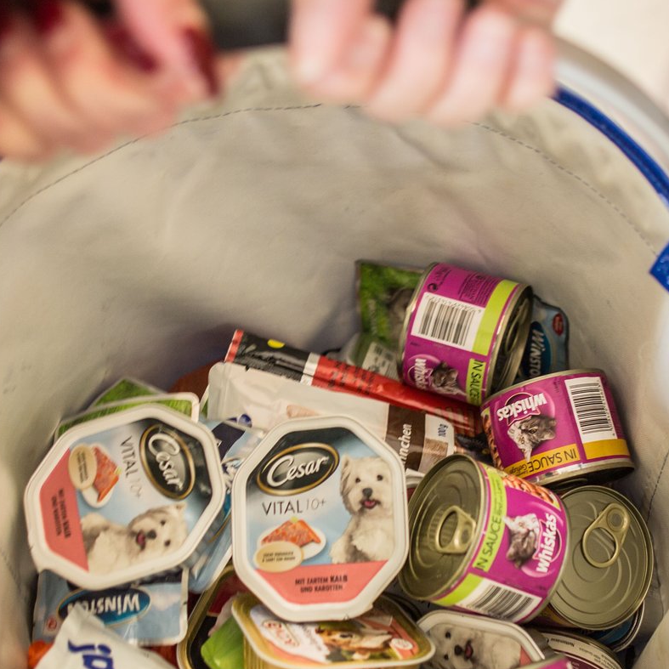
Checking: how far is the pet food can @ (x=320, y=518) from my camera right now?
0.573 m.
For this photo, is point (x=480, y=70) or point (x=434, y=434) closer to the camera?
Point (x=480, y=70).
How much distance lies between the pet food can @ (x=320, y=518) and point (x=323, y=541), point to point?
0.013 m.
Estimate depth: point (x=271, y=484).
0.580 m.
Distance of point (x=323, y=541) from the lens?
0.567 m.
